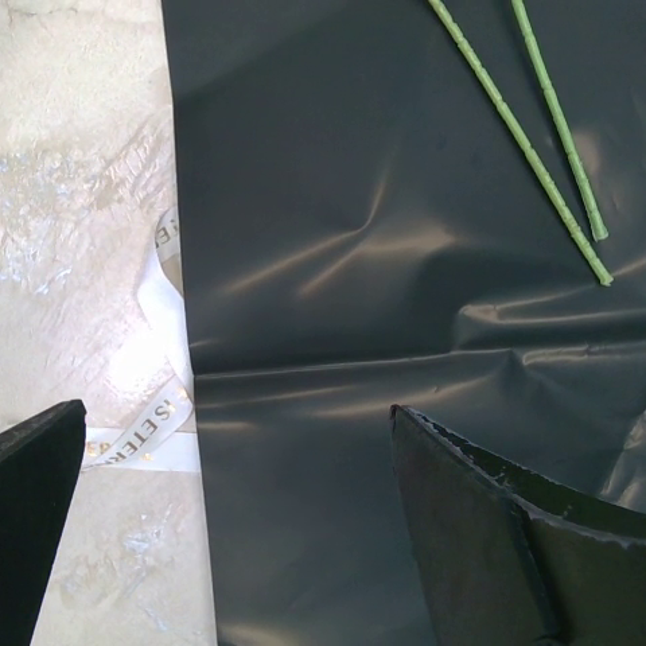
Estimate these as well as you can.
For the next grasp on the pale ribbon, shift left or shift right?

left

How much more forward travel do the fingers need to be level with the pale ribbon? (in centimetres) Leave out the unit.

9.2

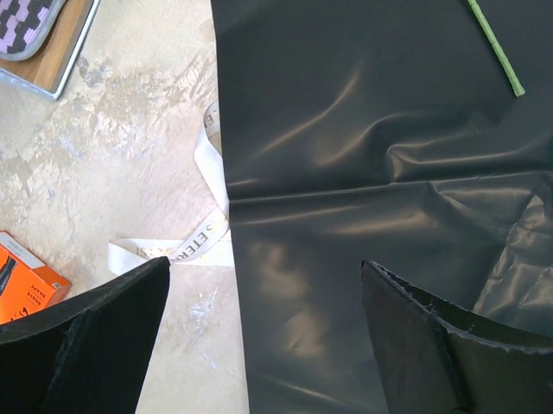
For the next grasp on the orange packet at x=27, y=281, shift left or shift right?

left

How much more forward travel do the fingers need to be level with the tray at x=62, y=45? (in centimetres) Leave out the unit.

26.4

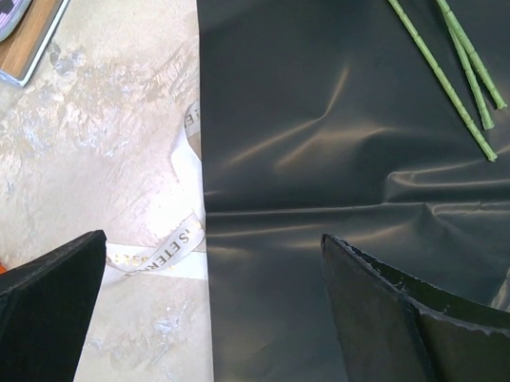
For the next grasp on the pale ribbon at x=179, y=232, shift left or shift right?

left

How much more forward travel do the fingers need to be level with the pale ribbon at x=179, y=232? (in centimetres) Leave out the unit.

11.0

